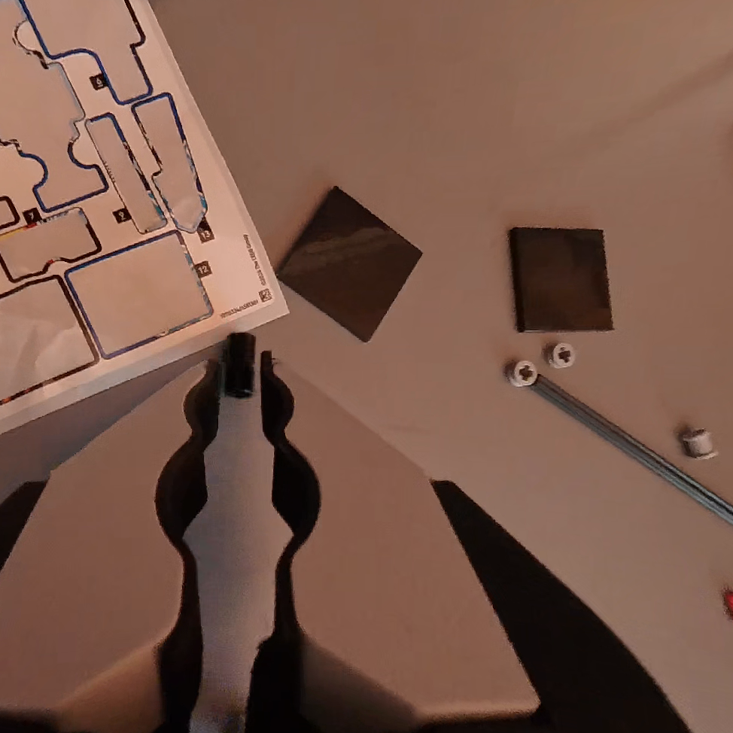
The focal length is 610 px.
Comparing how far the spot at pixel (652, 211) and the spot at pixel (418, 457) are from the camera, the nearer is the spot at pixel (418, 457).
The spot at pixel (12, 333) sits 14 cm from the camera.
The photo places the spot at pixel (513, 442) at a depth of 19 cm.
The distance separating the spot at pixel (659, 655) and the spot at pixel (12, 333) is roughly 21 cm.
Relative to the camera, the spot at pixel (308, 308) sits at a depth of 17 cm.
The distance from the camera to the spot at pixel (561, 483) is 20 cm.
